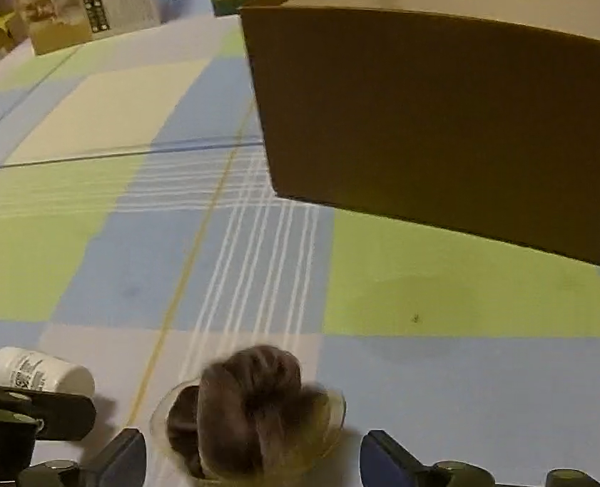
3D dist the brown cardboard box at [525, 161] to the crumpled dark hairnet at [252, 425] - 182 mm.
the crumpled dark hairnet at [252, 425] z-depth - 137 mm.
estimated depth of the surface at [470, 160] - 254 mm.
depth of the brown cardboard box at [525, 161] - 240 mm.
